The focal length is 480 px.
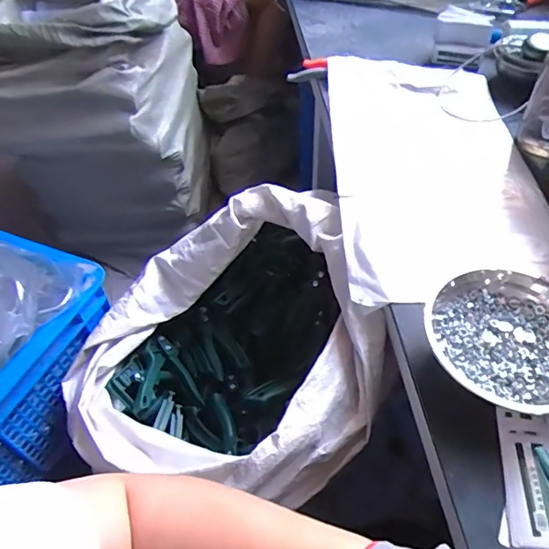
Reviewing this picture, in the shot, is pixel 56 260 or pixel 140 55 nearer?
pixel 56 260

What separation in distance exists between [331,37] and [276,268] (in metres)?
0.563

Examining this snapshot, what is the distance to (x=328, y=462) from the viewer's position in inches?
21.44

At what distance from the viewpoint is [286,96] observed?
1.441m

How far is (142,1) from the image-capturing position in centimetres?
115.5

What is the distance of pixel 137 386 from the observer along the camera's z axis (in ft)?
2.266

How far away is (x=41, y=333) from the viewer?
0.619m

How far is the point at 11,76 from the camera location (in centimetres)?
96.7

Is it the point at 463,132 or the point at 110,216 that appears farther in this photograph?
the point at 110,216

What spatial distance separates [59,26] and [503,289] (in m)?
0.907

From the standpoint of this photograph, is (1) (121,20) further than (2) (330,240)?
Yes

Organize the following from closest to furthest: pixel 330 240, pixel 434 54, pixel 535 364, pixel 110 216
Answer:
pixel 535 364 → pixel 330 240 → pixel 434 54 → pixel 110 216

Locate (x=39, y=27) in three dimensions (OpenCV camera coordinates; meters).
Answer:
(-0.429, -0.453, 0.930)

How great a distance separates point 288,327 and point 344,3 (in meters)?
0.805

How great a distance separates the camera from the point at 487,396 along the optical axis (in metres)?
0.413

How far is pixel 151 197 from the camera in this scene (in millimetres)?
1209

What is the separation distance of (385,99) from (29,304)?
0.635 metres

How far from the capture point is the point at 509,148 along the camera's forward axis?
737 mm

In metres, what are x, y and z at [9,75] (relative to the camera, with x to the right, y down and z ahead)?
(-0.503, -0.378, 0.967)

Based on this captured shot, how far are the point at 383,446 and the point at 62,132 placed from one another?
938mm

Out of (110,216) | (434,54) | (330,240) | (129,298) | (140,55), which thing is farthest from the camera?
(110,216)

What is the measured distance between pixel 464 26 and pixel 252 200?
55.8cm

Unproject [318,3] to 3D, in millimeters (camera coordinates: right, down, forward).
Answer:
(108, -646, 1151)
